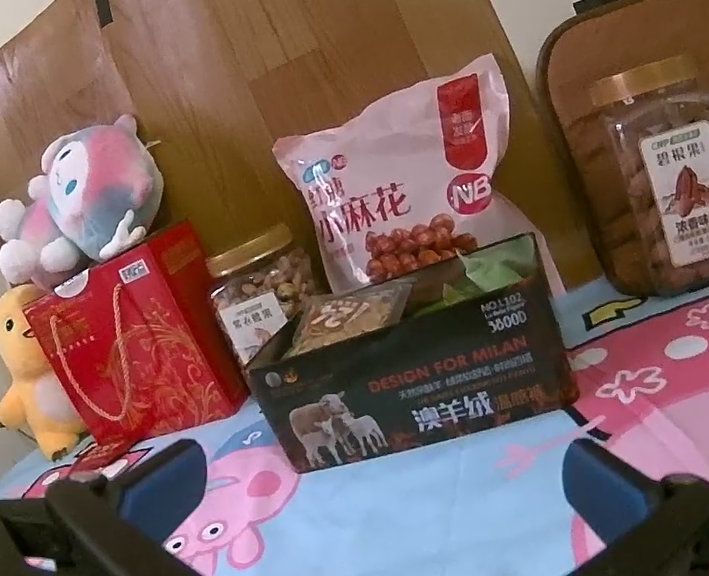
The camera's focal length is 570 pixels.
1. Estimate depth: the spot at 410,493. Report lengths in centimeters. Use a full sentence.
The distance from the camera to the spot at 410,493 is 30.6 cm.
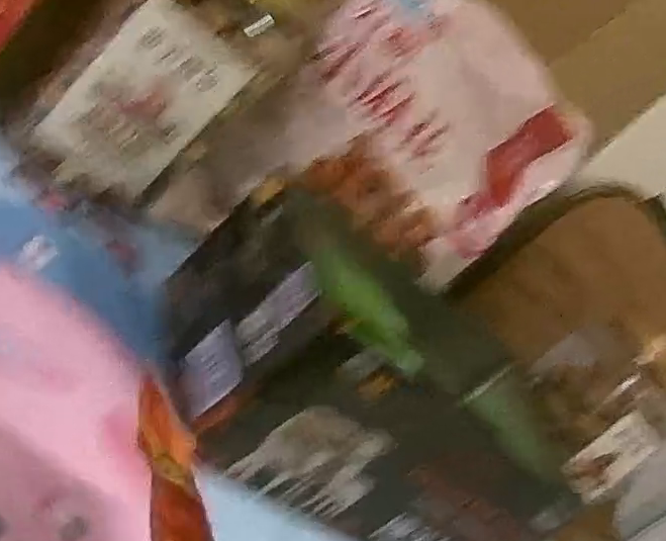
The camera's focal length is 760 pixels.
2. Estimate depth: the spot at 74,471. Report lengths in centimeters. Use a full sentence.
The distance from the camera to the spot at 74,471 is 21.6 cm.
